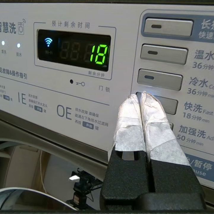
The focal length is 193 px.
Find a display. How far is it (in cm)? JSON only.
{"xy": [74, 49], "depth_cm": 16.6}
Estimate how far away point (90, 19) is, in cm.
15.7
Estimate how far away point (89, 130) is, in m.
0.17
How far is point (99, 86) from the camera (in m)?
0.17
